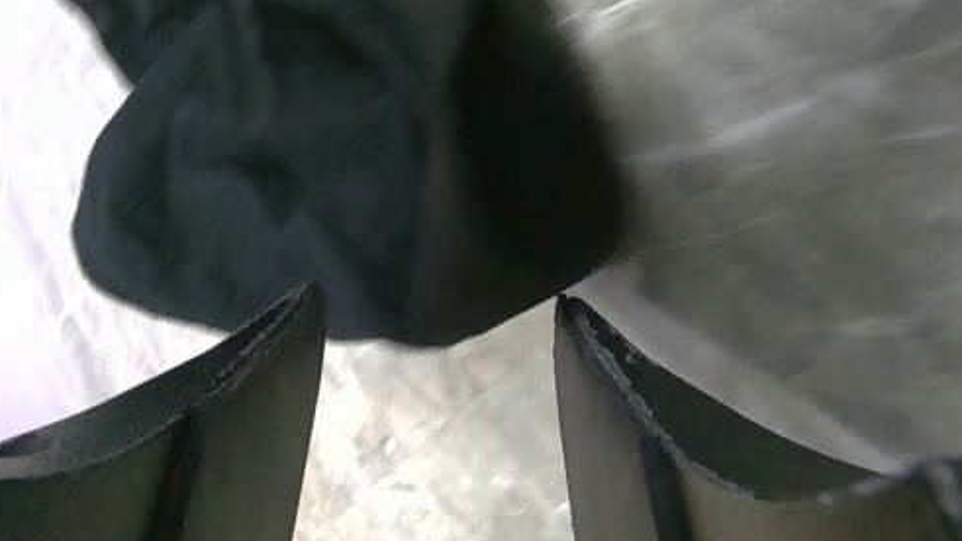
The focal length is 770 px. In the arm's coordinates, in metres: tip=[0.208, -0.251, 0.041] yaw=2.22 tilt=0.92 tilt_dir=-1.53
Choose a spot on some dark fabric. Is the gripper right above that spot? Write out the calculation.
Dark fabric: pixel (357, 114)
Spot straight below the gripper: (496, 288)
Gap right in the image ≈ -0.058 m
Gap up in the image ≈ 0.024 m
Image right, in the arm's axes = (cos(yaw), sin(yaw)) = (cos(2.22), sin(2.22)) = (-0.605, 0.797)
Image up, in the arm's axes = (-sin(yaw), cos(yaw)) = (-0.797, -0.605)
Move = gap right · image right + gap up · image up = -0.058 · (-0.605, 0.797) + 0.024 · (-0.797, -0.605) = (0.016, -0.061) m
Target = tip + move = (0.208, -0.251) + (0.016, -0.061) = (0.224, -0.312) m
Length of the move = √(0.016² + (-0.061)²) = 0.063 m
Lined up (within 0.02 m)? 0.063 ≥ 0.02, so no
